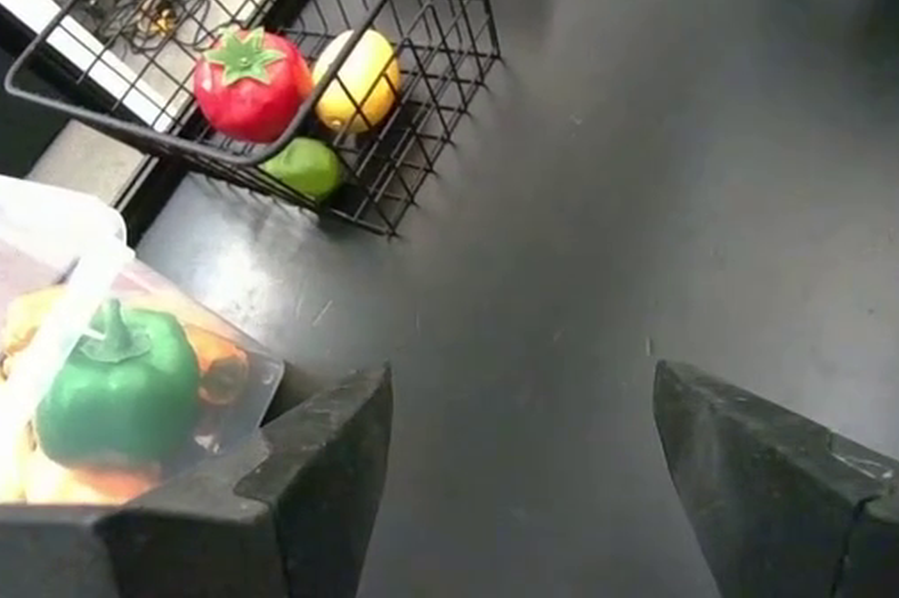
**Would the horizontal pixel coordinate of the centre be larger than that of the green pepper at 118,410?**
Yes

**In a top-bottom mirrored copy of this photo, which side shows the green pepper at 118,410, right or left?**
Left

**If you cropped rows off the bottom of the photo one at a time, which of the tomato at 251,80 or the green pepper at 118,410 would disappear first?**
The green pepper

**After mirroring the image top-to-bottom, which would appear higher, the tomato at 251,80 or the green pepper at 118,410?**
The green pepper

